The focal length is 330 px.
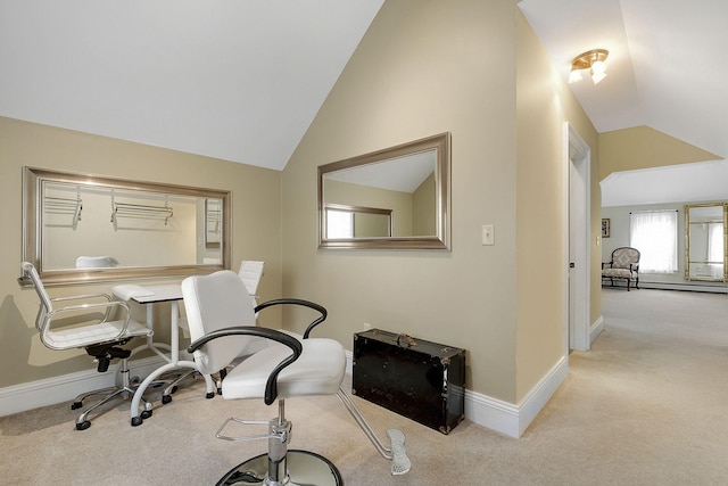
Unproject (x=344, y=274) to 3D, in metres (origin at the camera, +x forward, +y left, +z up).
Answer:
(2.93, 0.17, -0.28)

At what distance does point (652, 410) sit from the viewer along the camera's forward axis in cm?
219

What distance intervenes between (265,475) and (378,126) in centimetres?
236

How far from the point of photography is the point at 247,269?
3059mm

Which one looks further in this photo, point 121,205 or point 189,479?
point 121,205

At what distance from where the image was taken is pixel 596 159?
395cm

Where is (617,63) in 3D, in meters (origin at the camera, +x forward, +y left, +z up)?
(2.49, -1.89, 1.34)

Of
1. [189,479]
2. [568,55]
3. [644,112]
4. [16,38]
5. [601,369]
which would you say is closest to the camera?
[189,479]

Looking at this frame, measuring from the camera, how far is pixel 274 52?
102 inches

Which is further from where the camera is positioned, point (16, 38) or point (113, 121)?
point (113, 121)

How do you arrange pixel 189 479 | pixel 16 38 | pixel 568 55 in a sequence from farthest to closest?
1. pixel 568 55
2. pixel 16 38
3. pixel 189 479

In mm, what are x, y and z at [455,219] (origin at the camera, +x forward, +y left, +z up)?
(2170, -596, 155)

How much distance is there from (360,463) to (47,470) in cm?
153

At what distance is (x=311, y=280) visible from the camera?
10.6 feet

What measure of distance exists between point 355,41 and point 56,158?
7.90ft

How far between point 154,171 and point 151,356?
154 cm

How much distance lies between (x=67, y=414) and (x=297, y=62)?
9.78 feet

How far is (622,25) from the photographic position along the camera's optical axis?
2049mm

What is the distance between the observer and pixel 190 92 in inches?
100

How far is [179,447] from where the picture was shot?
71.1 inches

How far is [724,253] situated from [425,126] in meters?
8.88

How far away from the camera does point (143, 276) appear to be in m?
2.73

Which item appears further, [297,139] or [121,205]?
[297,139]
